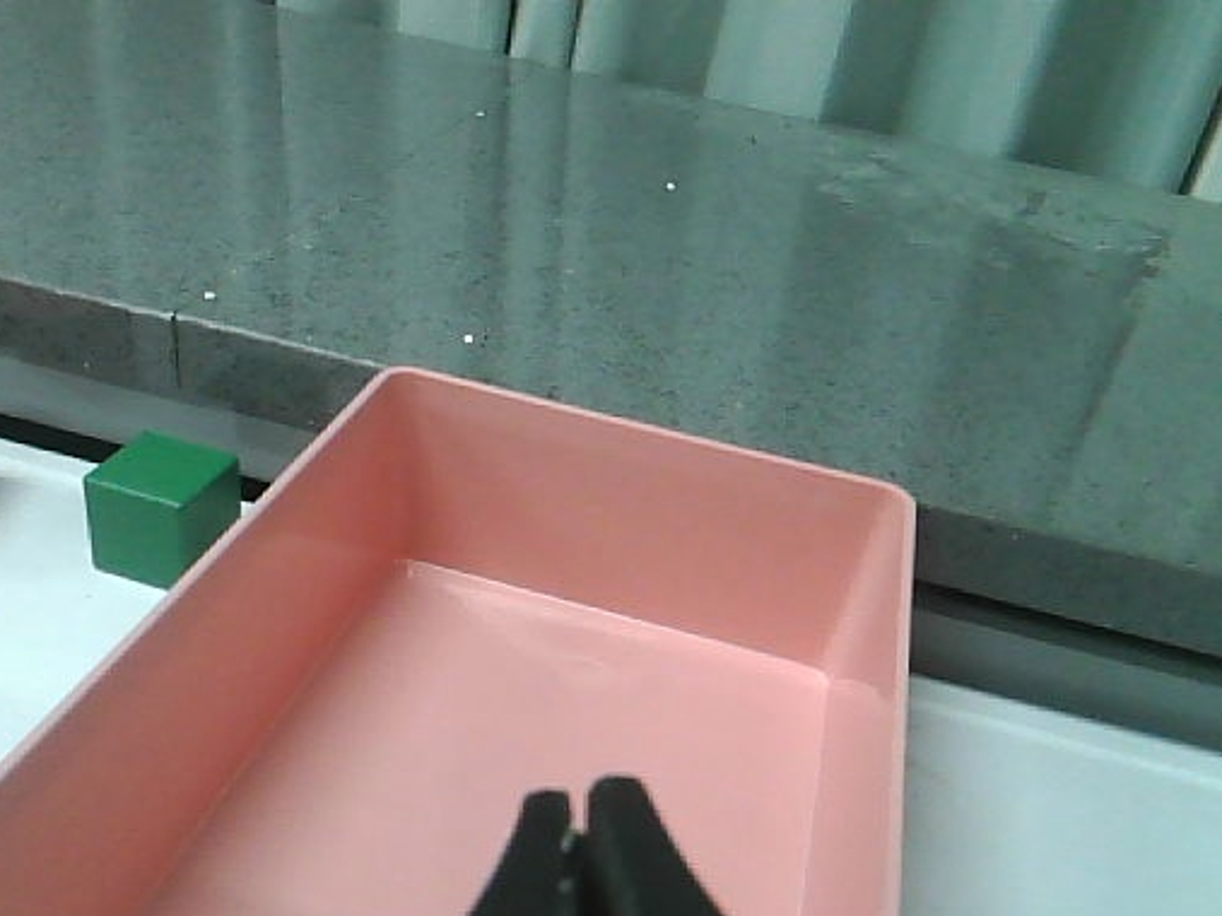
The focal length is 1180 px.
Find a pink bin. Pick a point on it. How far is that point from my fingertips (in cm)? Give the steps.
Where the fingertips would meet: at (605, 876), depth ≈ 11.7 cm
Pink bin: at (495, 596), depth ≈ 56.6 cm
Ahead = object depth - fingertip depth = 56.6 - 11.7 = 44.9 cm
Right of the fingertips ≈ -4.1 cm
Down from the fingertips ≈ -1.0 cm
Distance = √(ahead² + right² + down²) = √(44.9² + (-4.1)² + (-1.0)²) = 45.1 cm
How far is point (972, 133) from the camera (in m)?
1.061
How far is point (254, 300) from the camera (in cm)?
58.4
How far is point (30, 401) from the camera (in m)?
0.605
